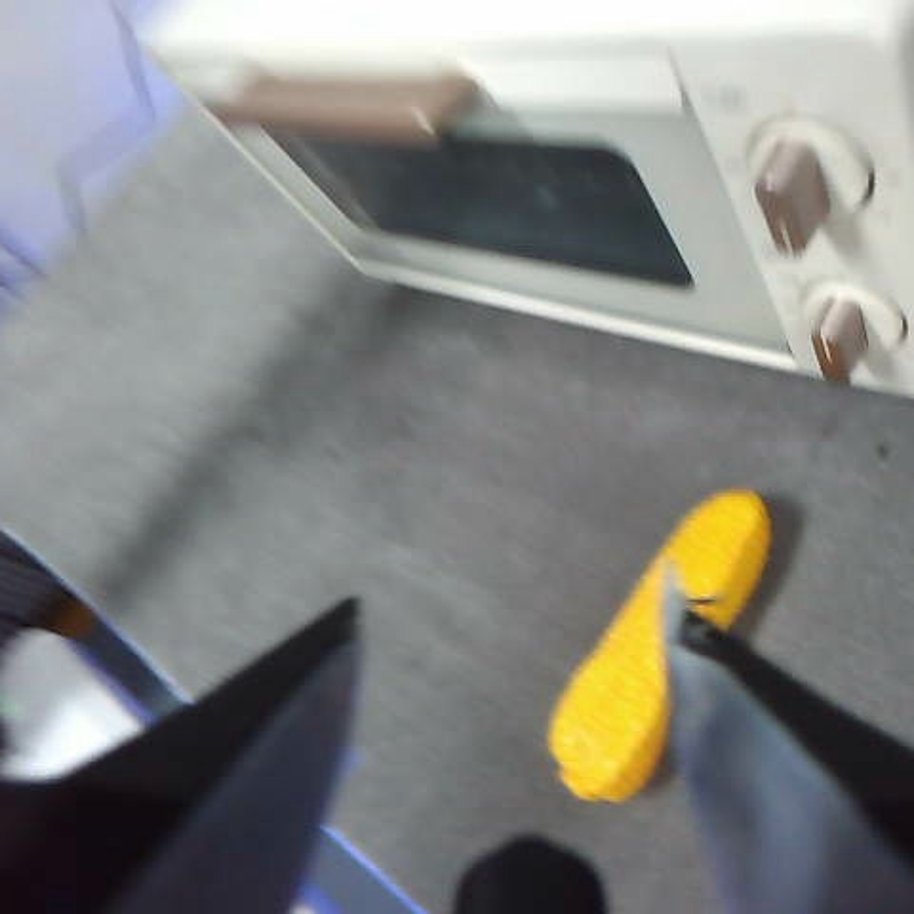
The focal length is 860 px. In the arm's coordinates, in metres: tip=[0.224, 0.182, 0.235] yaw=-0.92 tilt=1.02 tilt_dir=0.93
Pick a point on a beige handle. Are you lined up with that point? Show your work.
Beige handle: at (347, 109)
Where the gripper would land if lowered straight down: (771, 854)
Error right in the picture ≈ -0.081 m
Error up in the picture ≈ 0.216 m
Picture right, in the arm's axes = (cos(yaw), sin(yaw)) = (cos(-0.92), sin(-0.92)) = (0.606, -0.796)
Picture up, in the arm's axes = (-sin(yaw), cos(yaw)) = (0.796, 0.606)
Move = error right × picture right + error up × picture up = -0.081 × (0.606, -0.796) + 0.216 × (0.796, 0.606) = (0.123, 0.195) m
Goal = tip + move = (0.224, 0.182) + (0.123, 0.195) = (0.347, 0.377) m
Distance to move = √(0.123² + 0.195²) = 0.231 m
Lined up (within 0.02 m)? 0.231 ≥ 0.02, so no
